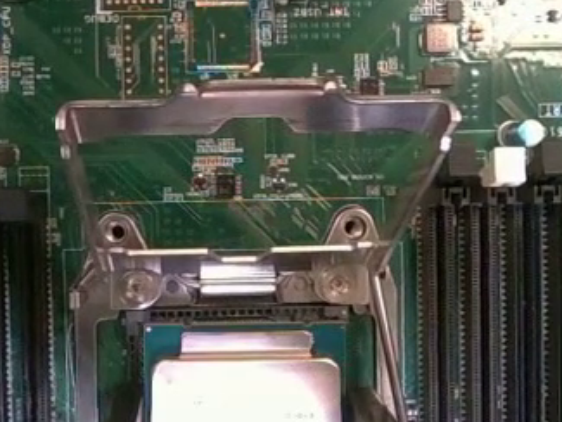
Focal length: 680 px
Operator: Camera distance of the socket at (229, 334)?
Robot: About 15.2 cm.
Operator: Which is closest to the camera between the point at (313, 218) and the metal load plate at (256, 101)?
Robot: The metal load plate at (256, 101).
Operator: what is distance of the point at (59, 398) to the camera
Robot: 15.6 cm or so.
